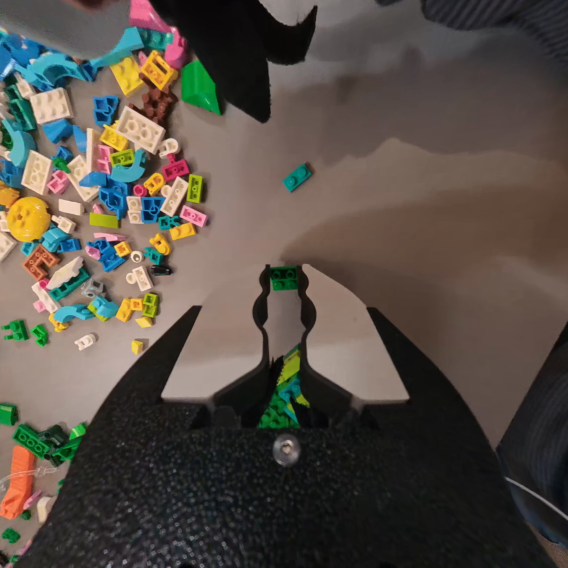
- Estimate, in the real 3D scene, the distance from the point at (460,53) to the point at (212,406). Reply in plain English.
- The estimated distance from the point at (212,406) to the point at (460,53) is 19.8 cm.
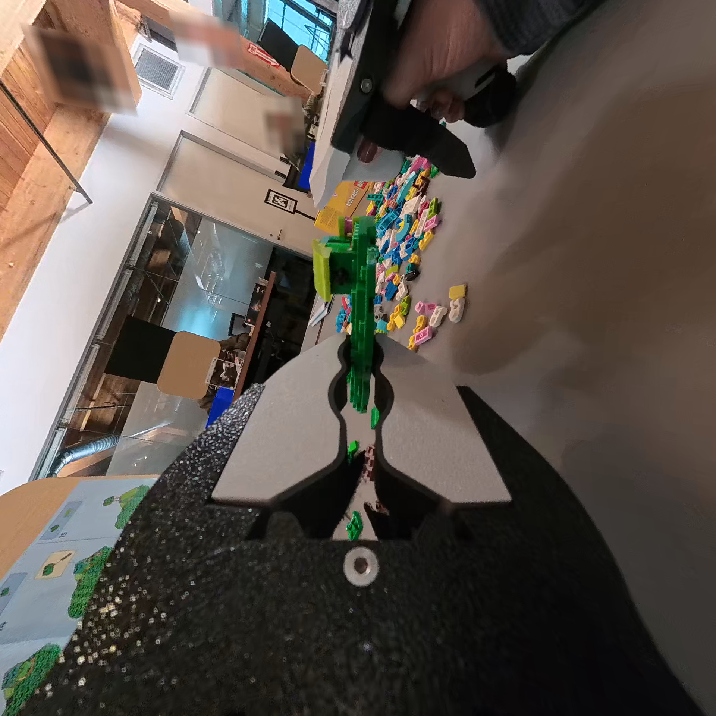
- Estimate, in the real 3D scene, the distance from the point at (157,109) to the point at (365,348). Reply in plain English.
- The estimated distance from the point at (365,348) to the point at (157,109) is 535.8 cm.
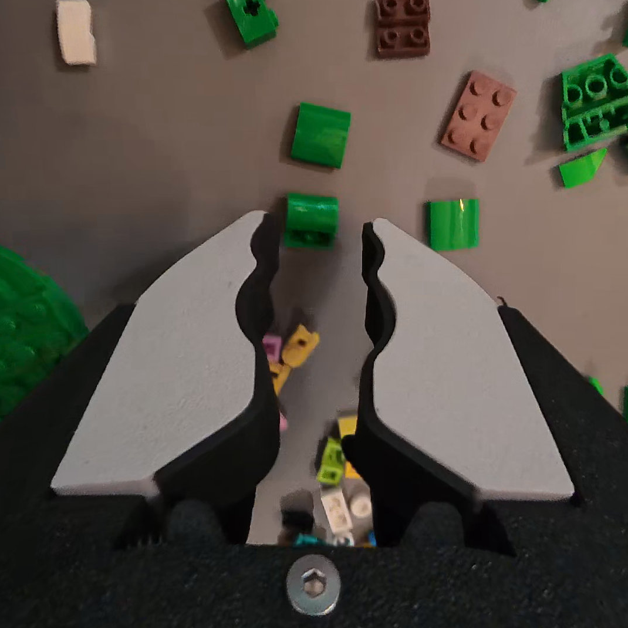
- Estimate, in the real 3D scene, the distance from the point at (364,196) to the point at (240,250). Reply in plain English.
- The estimated distance from the point at (240,250) to the point at (364,196) is 6.1 cm.
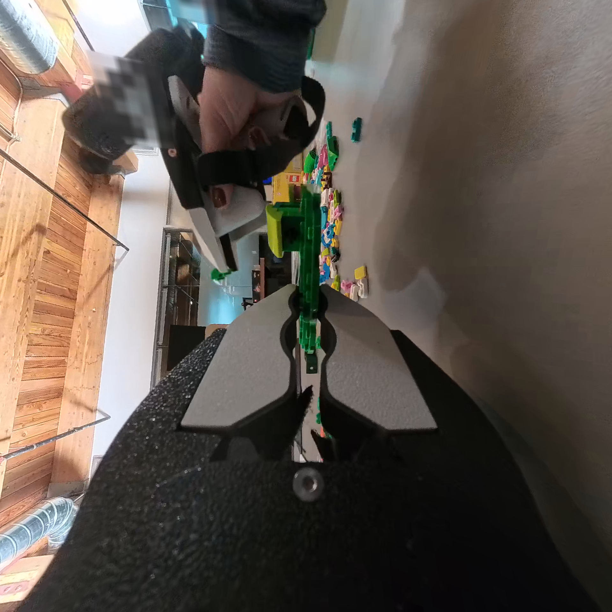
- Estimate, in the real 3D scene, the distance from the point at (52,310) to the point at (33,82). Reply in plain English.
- The estimated distance from the point at (33,82) to the point at (52,310) is 253.4 cm.
